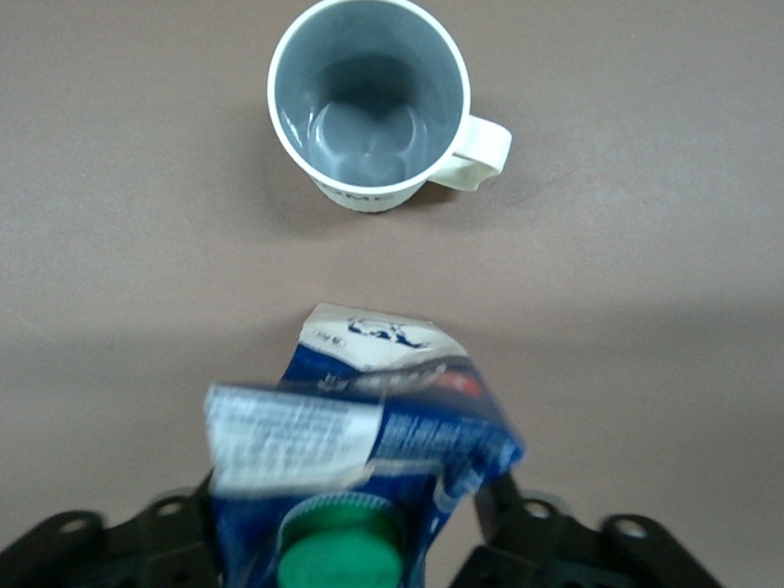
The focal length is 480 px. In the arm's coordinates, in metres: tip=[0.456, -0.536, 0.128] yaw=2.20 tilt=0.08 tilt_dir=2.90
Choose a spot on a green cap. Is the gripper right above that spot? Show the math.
Green cap: pixel (341, 544)
Where the gripper would land: (366, 478)
Offset right in the image ≈ -0.005 m
Offset up in the image ≈ 0.009 m (measured parallel to the ground, though from here the point appears below the landing spot)
Image right, in the arm's axes = (cos(yaw), sin(yaw)) = (cos(2.20), sin(2.20)) = (-0.589, 0.808)
Image up, in the arm's axes = (-sin(yaw), cos(yaw)) = (-0.808, -0.589)
Move = offset right · image right + offset up · image up = -0.005 · (-0.589, 0.808) + 0.009 · (-0.808, -0.589) = (-0.004, -0.009) m
Target = tip + move = (0.456, -0.536) + (-0.004, -0.009) = (0.452, -0.545) m
Length of the move = √((-0.004)² + (-0.009)²) = 0.010 m
Lined up (within 0.02 m)? 0.010 < 0.02, so yes
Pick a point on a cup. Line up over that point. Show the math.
Cup: pixel (369, 91)
Where the gripper would land: (366, 478)
Offset right in the image ≈ 0.006 m
Offset up in the image ≈ 0.176 m
Image right, in the arm's axes = (cos(yaw), sin(yaw)) = (cos(2.20), sin(2.20)) = (-0.589, 0.808)
Image up, in the arm's axes = (-sin(yaw), cos(yaw)) = (-0.808, -0.589)
Move = offset right · image right + offset up · image up = 0.006 · (-0.589, 0.808) + 0.176 · (-0.808, -0.589) = (-0.146, -0.099) m
Target = tip + move = (0.456, -0.536) + (-0.146, -0.099) = (0.310, -0.635) m
Length of the move = √((-0.146)² + (-0.099)²) = 0.176 m
Already lined up (within 0.02 m)? 0.176 ≥ 0.02, so no
